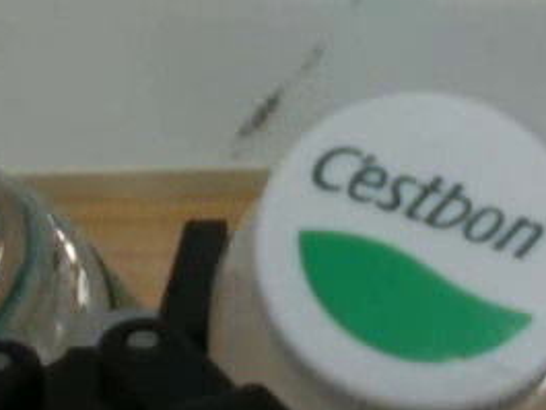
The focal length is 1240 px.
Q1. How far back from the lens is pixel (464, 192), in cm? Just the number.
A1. 15

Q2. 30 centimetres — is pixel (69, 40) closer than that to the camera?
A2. no

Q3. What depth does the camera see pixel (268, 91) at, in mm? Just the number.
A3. 406

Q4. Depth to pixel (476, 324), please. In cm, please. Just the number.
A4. 14

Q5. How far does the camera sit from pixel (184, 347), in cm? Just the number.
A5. 14

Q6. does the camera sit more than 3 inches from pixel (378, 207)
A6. yes

